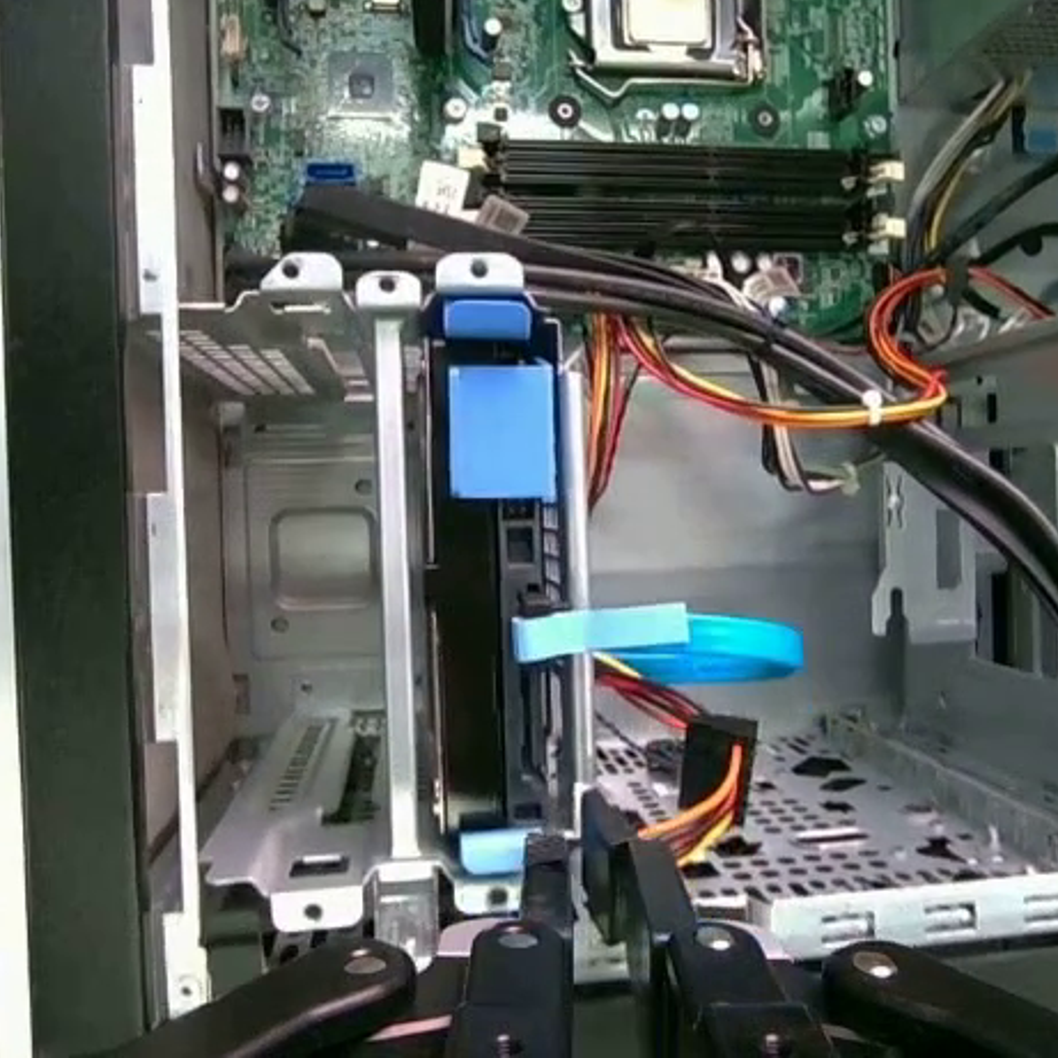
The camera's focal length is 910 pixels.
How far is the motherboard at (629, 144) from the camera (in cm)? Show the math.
Actual size ≈ 24.6 cm
Endpoints: (216, 144), (893, 144)
Size in the image = 893 - 216 = 677 px
Distance from the camera = focal length · actual size / size in the image = 910 · 24.6 / 677 = 33.1 cm
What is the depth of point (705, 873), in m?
0.216
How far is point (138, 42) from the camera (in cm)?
16.1
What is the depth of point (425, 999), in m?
0.103
